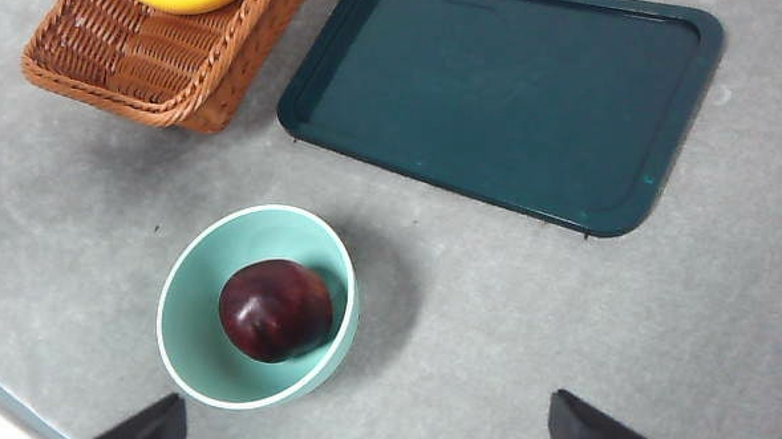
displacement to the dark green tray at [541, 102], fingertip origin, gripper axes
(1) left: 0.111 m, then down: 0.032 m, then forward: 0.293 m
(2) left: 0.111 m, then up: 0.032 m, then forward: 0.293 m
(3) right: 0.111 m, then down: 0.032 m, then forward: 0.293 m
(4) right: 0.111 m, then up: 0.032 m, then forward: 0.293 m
(4) right: 0.111 m, then up: 0.032 m, then forward: 0.293 m
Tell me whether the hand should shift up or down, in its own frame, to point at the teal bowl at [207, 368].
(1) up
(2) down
(2) down
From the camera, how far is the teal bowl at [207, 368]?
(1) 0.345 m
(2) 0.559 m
(1) 0.345 m
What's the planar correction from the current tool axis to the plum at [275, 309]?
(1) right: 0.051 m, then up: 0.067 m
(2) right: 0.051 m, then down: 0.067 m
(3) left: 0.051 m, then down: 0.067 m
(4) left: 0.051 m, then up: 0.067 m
(3) left: 0.051 m, then down: 0.067 m
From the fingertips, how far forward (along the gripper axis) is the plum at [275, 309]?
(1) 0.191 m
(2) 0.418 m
(1) 0.191 m
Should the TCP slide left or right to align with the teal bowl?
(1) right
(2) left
(2) left
